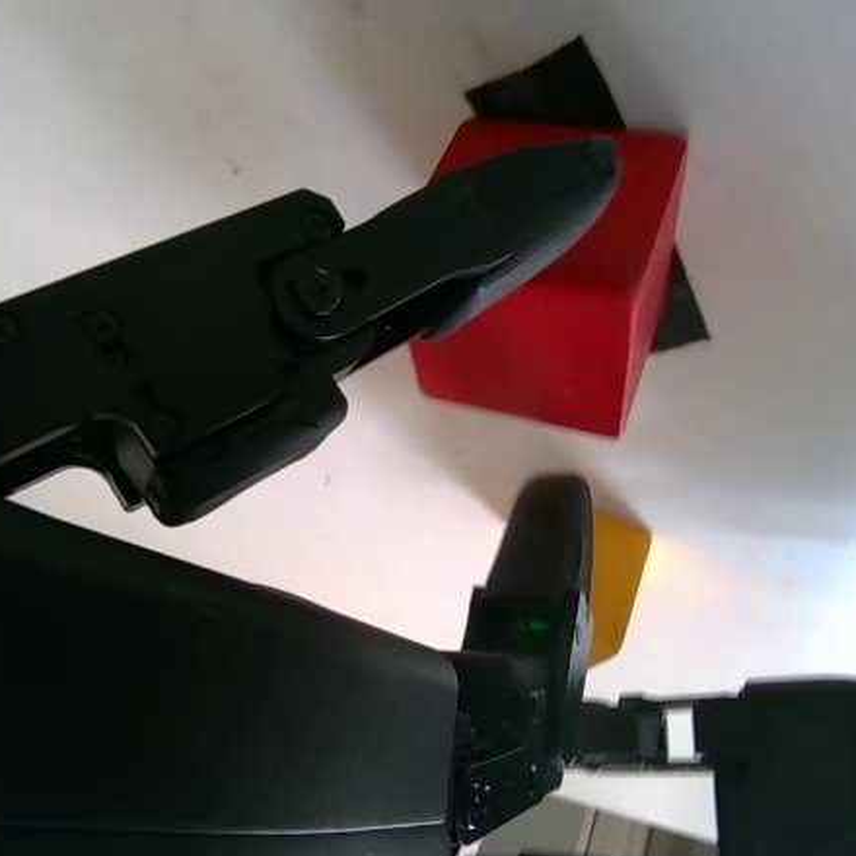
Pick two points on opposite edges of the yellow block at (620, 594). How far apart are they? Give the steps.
Physical span ≈ 4.7 cm
Opposite edges: (619, 649), (622, 523)
Apparent span = √((622 − 619)² + (649 − 523)²) = 126 px
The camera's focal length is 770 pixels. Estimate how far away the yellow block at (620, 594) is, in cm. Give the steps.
Distance from the camera = focal length × physical span / apparent span = 770 × 4.7 / 126 = 28.7 cm
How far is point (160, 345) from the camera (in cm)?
8.2
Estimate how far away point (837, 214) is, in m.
0.16
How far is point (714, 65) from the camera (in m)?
0.14
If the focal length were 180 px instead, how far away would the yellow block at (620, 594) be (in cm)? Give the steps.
Distance from the camera = focal length × physical span / apparent span = 180 × 4.7 / 126 = 6.7 cm
